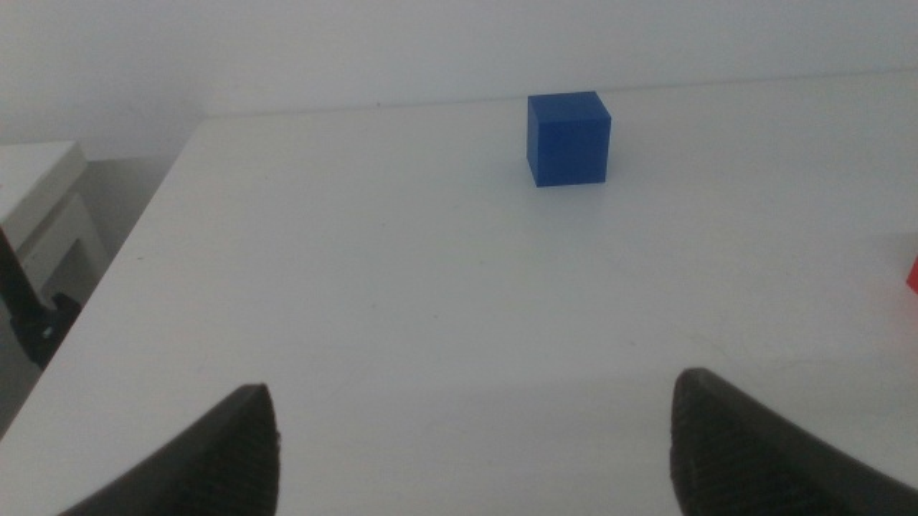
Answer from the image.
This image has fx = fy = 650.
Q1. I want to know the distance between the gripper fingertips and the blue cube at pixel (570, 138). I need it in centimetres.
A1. 35.0 centimetres

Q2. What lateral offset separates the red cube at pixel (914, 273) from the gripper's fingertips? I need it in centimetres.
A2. 24.6 centimetres to the right

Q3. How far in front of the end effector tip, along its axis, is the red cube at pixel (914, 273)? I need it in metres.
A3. 0.230 metres

